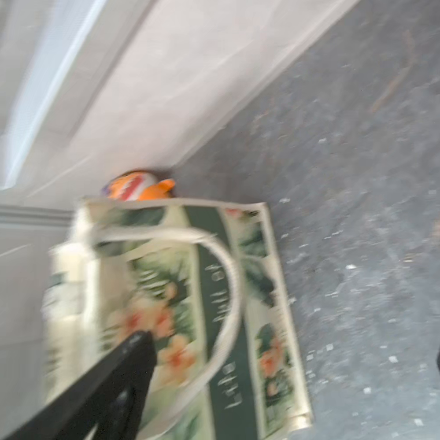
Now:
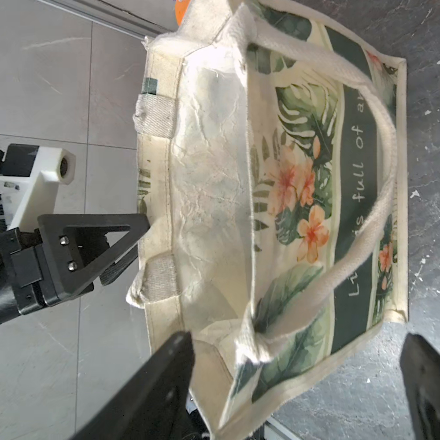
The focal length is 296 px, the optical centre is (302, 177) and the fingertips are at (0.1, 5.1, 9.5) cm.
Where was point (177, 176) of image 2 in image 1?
[87, 344]
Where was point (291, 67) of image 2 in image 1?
[147, 243]
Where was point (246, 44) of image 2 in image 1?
[95, 245]
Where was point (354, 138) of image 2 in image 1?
[210, 274]
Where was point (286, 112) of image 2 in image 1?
[140, 274]
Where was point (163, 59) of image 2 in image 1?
[66, 258]
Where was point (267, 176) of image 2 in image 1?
[113, 323]
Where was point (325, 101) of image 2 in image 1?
[175, 257]
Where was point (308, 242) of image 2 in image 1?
[172, 367]
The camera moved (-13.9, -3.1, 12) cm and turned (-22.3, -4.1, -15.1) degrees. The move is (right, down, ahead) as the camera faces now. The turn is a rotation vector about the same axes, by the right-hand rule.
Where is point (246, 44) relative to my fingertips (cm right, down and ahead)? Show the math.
In image 1: (95, 245)
Lens distortion: small
Corrected for the turn = (95, 245) rotated by (22.3, 4.1, 15.1) degrees = (126, 77)
Parallax in x = 126 - 246 = -120 px
Pixels from centre = 126 - 302 = -176 px
Depth = (focal length × move right - pixels from centre × move ahead) / parallax = (296 × (-13.9) - (-176) × 12) / (-120) = (-4114.4 - (-2112)) / (-120) = -2002.4 / (-120) = 16.7 cm
Right of the camera ≈ -3.1 cm
Down from the camera ≈ -7.0 cm
From the fingertips = (right, down, depth) - fingertips = (-3.1, -7.0, 16.7) - (0.1, 5.1, 9.5) = (-3.2, -12.1, 7.2) cm
Between the fingers? no
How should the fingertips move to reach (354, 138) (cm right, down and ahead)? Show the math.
In image 1: (210, 274)
Lens distortion: small
Corrected for the turn = (210, 274) rotated by (22.3, 4.1, 15.1) degrees = (229, 133)
Parallax in x = 229 - 354 = -125 px
Pixels from centre = 229 - 302 = -73 px
Depth = (focal length × move right - pixels from centre × move ahead) / parallax = (296 × (-13.9) - (-73) × 12) / (-125) = (-4114.4 - (-876)) / (-125) = -3238.4 / (-125) = 25.9 cm
Right of the camera ≈ 4.5 cm
Down from the camera ≈ -3.2 cm
From the fingertips = (right, down, depth) - fingertips = (4.5, -3.2, 25.9) - (0.1, 5.1, 9.5) = (4.4, -8.3, 16.4) cm
Between the fingers? no
